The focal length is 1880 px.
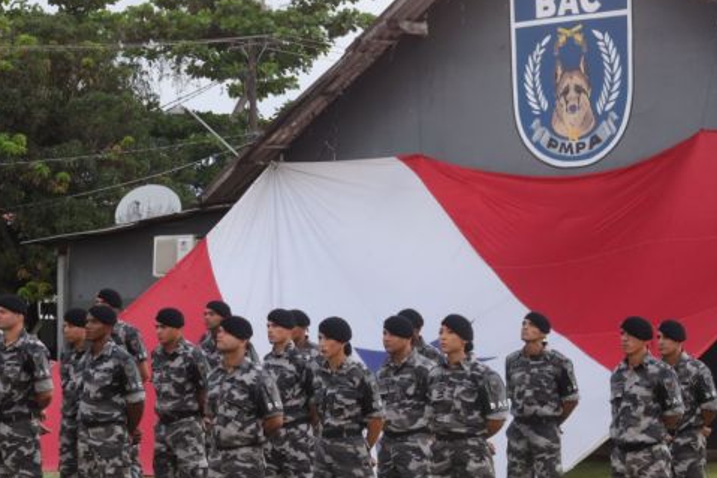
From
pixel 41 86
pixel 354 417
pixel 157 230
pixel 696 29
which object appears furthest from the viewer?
pixel 41 86

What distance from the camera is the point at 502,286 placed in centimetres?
2040

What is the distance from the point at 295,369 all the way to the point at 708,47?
942cm

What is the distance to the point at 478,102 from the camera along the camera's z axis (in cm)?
2277

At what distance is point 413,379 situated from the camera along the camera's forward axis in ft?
40.0

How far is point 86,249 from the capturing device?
28945 mm

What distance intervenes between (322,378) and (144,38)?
105ft

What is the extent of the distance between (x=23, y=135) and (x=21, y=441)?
2706 centimetres

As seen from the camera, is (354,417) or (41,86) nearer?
(354,417)

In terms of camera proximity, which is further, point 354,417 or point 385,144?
point 385,144

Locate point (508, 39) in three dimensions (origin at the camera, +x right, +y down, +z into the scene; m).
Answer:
(1.77, -2.35, 22.47)

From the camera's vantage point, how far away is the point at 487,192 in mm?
21441

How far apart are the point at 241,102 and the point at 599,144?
22935mm

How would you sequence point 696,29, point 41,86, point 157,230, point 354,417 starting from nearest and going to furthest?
point 354,417
point 696,29
point 157,230
point 41,86

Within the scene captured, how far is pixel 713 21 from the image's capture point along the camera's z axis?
820 inches

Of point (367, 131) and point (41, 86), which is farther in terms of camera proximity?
point (41, 86)

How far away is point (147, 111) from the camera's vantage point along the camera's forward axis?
141 ft

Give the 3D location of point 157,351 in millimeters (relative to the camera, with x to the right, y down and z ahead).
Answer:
(-1486, 832, 13905)

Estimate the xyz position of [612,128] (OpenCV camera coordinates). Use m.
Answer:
(2.87, -1.25, 21.48)

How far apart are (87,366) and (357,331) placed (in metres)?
8.56

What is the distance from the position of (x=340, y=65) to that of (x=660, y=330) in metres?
10.9

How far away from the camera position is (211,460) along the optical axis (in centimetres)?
1191

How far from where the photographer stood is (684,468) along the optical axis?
13105mm
